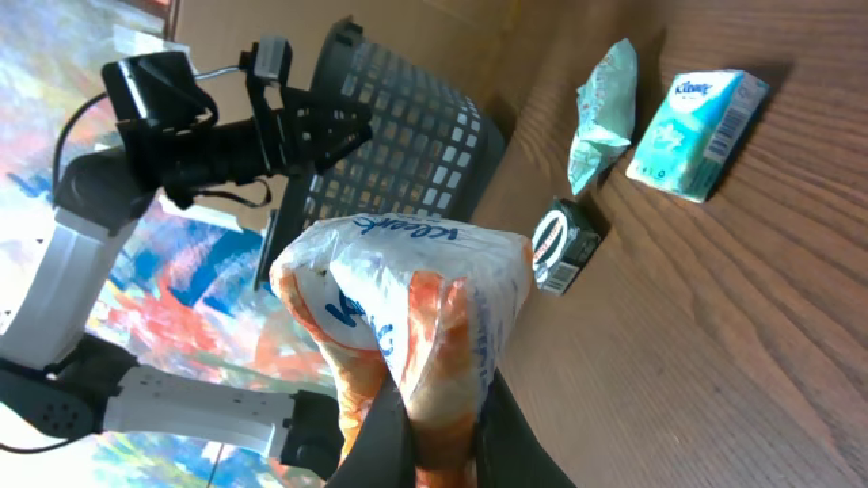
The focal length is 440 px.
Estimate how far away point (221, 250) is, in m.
1.075
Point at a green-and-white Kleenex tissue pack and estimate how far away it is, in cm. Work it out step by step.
Location: (712, 100)
Edge pixels: (659, 109), (732, 149)
Apparent size = √((732 - 659)² + (149 - 109)²) = 83 px
True size ≈ 5.1 cm
Distance = focal length · true size / apparent size = 440 · 5.1 / 83 = 27.0 cm
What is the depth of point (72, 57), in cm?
86.4
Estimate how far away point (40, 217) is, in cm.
97.4
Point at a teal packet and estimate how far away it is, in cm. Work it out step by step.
Location: (606, 94)
Edge pixels: (597, 174), (614, 45)
Apparent size = √((614 - 597)² + (174 - 45)²) = 130 px
True size ≈ 10.8 cm
Distance = focal length · true size / apparent size = 440 · 10.8 / 130 = 36.6 cm
